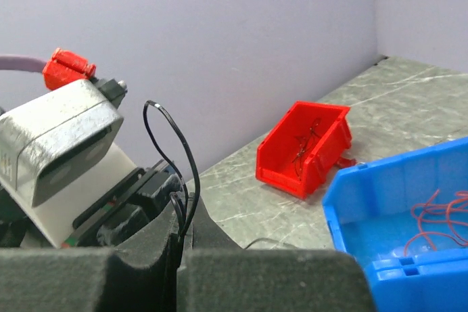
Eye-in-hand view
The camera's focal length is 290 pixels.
In the image, to move the blue plastic two-compartment bin seen at (x=425, y=282) to the smaller red plastic bin seen at (x=301, y=148), is the direction down or up?
Up.

With respect to the camera, is the smaller red plastic bin seen at (x=301, y=148) moved farther or closer when it's brought to the blue plastic two-compartment bin seen at (x=425, y=282)?
Closer.

Does the width of the smaller red plastic bin seen at (x=301, y=148) fall short of 10 inches? True or false?
True.

right or left: to end up in the horizontal centre of the frame, which way does the blue plastic two-compartment bin seen at (x=425, y=282) move?
Left.

